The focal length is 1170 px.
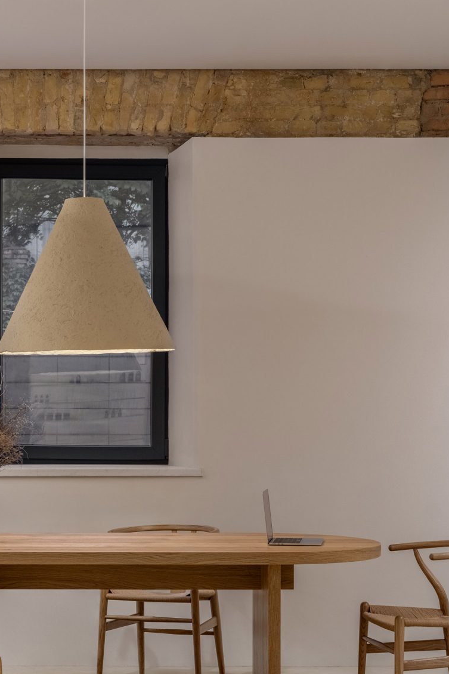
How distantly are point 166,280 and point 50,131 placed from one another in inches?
40.5

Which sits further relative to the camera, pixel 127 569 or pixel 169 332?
pixel 169 332

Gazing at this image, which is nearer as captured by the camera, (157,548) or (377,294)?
(157,548)

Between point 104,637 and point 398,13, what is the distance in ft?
10.3

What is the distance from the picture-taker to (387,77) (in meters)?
6.26

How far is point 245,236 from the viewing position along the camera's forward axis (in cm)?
607

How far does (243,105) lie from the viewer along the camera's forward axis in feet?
20.2

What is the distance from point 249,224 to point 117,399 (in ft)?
4.04

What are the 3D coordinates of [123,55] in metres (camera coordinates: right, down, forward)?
(-0.50, -1.38, 5.89)

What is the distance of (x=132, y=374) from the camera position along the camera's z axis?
6.50 metres

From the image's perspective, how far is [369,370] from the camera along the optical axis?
6.10m

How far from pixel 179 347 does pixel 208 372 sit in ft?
1.33

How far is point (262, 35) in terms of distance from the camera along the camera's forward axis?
5.60 m

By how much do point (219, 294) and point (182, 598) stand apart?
1617 mm

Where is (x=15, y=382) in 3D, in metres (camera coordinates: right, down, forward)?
(-1.16, 0.25, 6.43)

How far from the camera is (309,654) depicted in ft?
19.6

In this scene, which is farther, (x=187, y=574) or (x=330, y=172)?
(x=330, y=172)

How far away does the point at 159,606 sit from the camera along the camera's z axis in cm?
598

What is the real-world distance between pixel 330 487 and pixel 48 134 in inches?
92.4

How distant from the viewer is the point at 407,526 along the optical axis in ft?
19.9

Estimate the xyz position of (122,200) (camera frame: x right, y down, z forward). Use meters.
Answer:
(-0.57, -0.76, 6.62)
